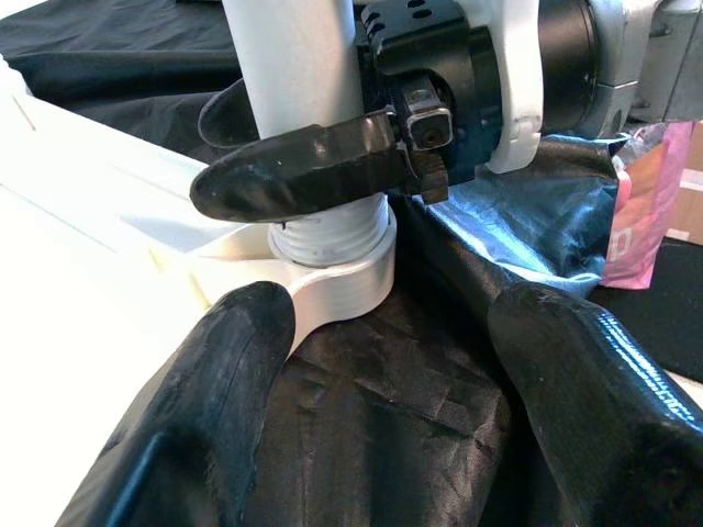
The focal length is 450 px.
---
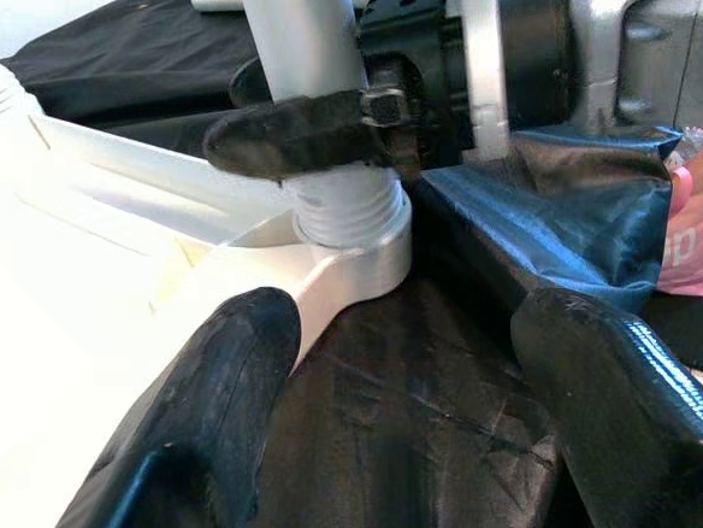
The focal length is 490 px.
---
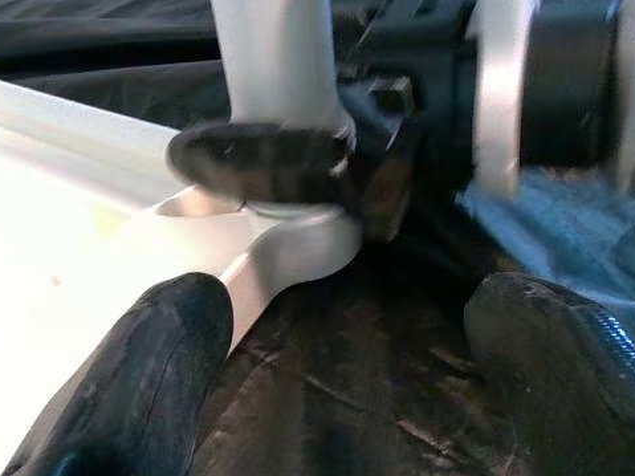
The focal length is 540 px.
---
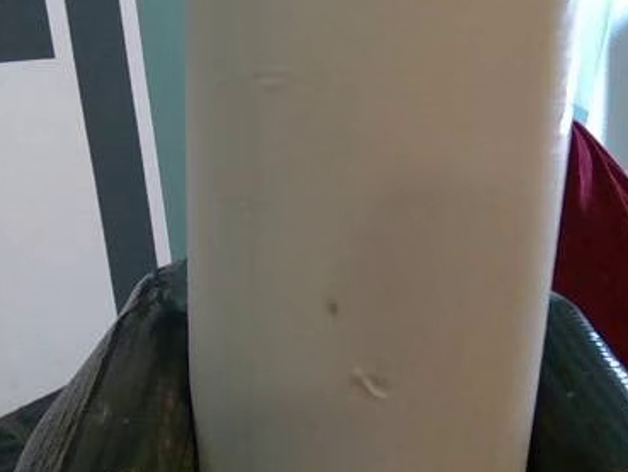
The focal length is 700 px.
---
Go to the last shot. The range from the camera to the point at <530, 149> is six centimetres.
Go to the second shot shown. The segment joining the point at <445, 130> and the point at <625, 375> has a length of ten centimetres.
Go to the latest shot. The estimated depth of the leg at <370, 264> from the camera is five centimetres.
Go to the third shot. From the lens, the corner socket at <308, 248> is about eighteen centimetres away.
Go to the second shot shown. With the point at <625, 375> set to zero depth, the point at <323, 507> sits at nine centimetres.
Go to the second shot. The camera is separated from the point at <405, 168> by fifteen centimetres.
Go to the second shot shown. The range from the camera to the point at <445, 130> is fourteen centimetres.
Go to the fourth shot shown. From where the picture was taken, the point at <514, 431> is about six centimetres away.
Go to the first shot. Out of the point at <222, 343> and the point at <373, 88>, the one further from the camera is the point at <373, 88>.
